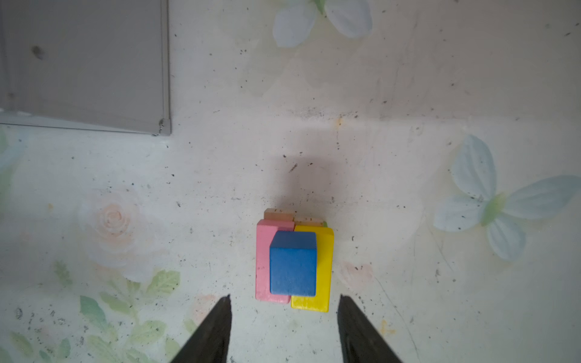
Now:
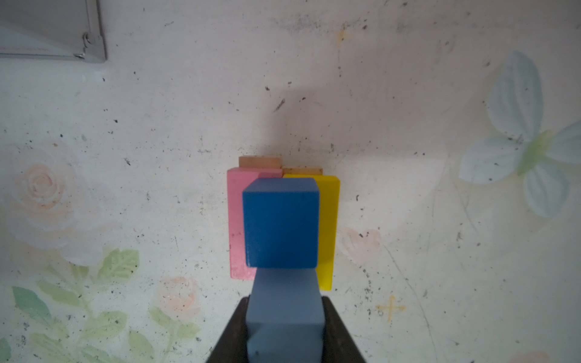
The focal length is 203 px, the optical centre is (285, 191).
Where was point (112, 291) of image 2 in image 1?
[156, 304]
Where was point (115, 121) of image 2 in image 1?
[172, 175]
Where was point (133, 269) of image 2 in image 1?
[175, 287]
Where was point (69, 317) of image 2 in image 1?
[120, 323]
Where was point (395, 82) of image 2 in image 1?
[380, 154]
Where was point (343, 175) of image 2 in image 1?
[341, 221]
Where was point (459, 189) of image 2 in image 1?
[434, 235]
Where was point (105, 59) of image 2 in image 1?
[170, 133]
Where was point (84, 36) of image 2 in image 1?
[160, 122]
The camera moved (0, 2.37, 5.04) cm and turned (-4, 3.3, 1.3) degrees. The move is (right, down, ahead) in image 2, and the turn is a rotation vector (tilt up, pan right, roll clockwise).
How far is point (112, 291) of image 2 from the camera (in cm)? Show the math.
In image 1: (156, 304)
Lens distortion: small, but non-square pixels can throw off triangulation
Estimated depth ≈ 20.1 cm
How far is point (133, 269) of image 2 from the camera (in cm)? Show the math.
In image 1: (175, 287)
Lens distortion: small, but non-square pixels can throw off triangulation
Estimated depth ≈ 19.3 cm
